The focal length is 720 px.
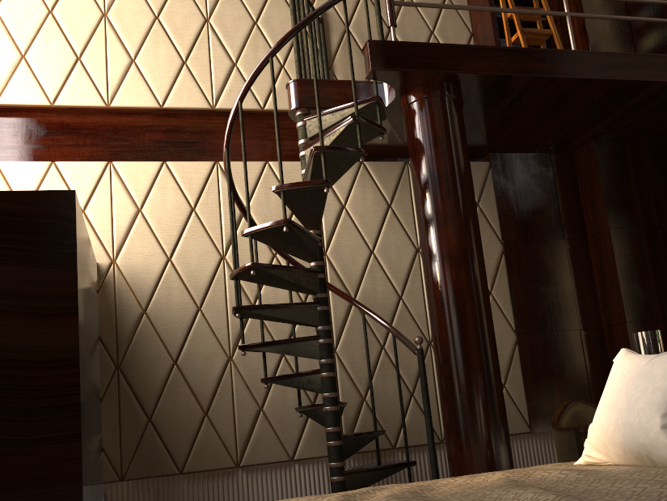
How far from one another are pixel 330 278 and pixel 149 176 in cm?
120

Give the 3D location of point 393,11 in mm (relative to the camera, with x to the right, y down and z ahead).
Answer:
(303, -1204, 3649)

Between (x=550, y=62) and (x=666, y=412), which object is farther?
(x=550, y=62)

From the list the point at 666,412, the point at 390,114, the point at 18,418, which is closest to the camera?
the point at 666,412

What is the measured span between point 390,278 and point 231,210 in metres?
1.20

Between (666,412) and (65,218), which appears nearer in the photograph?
(666,412)

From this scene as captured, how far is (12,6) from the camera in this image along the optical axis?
4.23m

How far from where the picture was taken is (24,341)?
2.65 m

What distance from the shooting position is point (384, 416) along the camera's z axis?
4.15m

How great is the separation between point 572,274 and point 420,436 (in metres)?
1.51

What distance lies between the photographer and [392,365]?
13.9 feet

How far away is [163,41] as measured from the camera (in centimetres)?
440

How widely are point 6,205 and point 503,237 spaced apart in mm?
3005

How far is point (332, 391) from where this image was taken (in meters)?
3.53

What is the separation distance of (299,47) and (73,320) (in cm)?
204

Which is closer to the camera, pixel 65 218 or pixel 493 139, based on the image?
pixel 65 218

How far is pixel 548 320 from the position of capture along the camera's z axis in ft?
15.0

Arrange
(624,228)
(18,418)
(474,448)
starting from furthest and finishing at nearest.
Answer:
(624,228)
(474,448)
(18,418)

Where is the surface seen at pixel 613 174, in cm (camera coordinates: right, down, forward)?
(184, -50, 468)

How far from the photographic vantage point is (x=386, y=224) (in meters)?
4.46

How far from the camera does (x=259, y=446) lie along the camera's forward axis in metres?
3.94

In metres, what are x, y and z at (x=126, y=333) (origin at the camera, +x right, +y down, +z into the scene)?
(-1.13, 0.45, 3.92)

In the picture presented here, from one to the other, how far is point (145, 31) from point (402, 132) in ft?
5.47
